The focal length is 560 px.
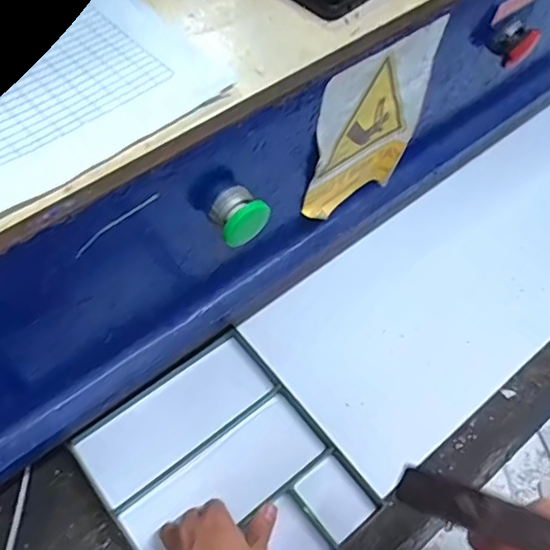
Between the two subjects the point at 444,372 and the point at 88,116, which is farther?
the point at 444,372

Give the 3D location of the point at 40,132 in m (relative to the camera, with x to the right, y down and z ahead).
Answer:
(-0.142, -0.086, 0.336)

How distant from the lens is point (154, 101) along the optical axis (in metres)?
0.357

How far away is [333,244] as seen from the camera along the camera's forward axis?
1.839ft

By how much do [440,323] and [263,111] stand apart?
1.633m

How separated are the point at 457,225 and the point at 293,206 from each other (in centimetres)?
129.5

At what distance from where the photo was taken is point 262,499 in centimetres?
54.2

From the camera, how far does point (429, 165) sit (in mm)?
602

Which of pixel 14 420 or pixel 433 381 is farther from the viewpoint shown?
pixel 433 381

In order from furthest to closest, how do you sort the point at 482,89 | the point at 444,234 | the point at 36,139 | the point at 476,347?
the point at 476,347
the point at 444,234
the point at 482,89
the point at 36,139

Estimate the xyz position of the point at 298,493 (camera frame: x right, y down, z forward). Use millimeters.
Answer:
(22, 204, 516)

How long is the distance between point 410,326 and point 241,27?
1608 mm

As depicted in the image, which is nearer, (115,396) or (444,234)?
(115,396)

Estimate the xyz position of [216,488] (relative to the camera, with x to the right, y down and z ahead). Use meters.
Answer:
(-0.058, 0.211, 0.545)

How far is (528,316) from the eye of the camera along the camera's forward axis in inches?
68.94

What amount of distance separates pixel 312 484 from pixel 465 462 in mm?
165

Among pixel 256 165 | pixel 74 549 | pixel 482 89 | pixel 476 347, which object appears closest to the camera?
pixel 256 165

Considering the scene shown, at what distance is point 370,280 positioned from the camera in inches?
72.33

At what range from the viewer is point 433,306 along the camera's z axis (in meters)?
1.859

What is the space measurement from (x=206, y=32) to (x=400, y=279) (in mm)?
1523

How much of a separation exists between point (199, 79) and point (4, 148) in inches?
5.07

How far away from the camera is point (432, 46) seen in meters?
0.443

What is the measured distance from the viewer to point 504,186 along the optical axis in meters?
1.499
